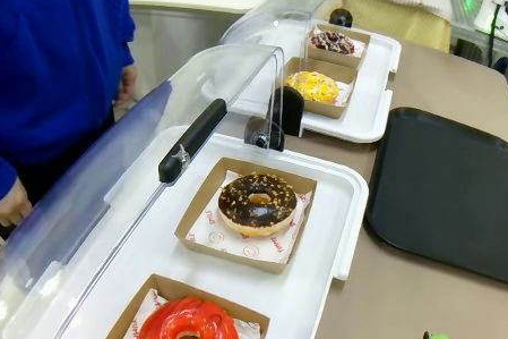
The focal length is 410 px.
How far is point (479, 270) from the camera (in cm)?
47.8
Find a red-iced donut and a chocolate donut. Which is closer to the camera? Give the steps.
Red-iced donut: pixel (194, 316), depth ≈ 36.4 cm
Chocolate donut: pixel (257, 205), depth ≈ 48.4 cm
Depths: 36.4 < 48.4
Answer: red-iced donut
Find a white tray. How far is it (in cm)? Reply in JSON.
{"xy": [290, 298], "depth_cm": 43.2}
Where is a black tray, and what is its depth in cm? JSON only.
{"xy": [450, 200], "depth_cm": 56.4}
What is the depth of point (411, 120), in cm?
69.3
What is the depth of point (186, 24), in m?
1.413
